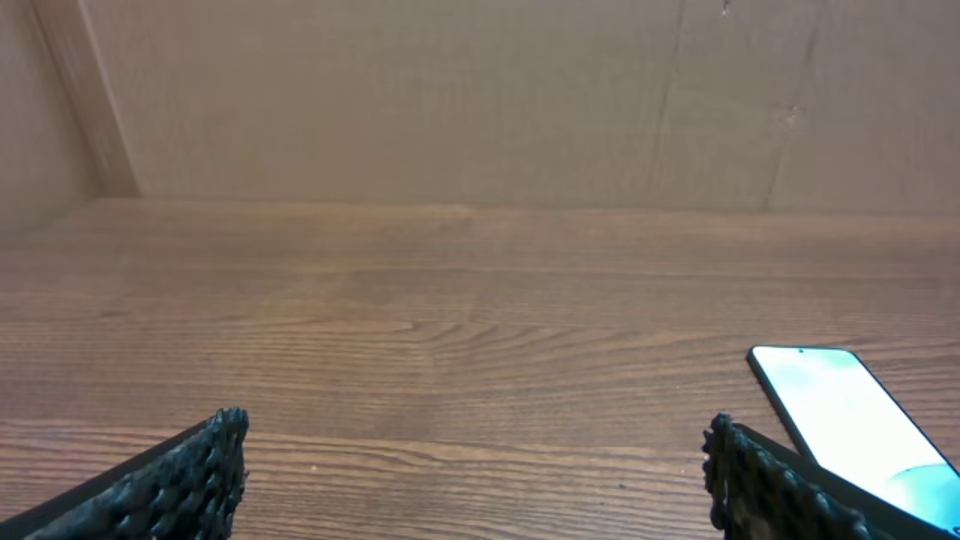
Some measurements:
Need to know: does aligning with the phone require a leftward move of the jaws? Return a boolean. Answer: false
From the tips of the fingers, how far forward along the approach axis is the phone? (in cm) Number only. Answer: 15.4
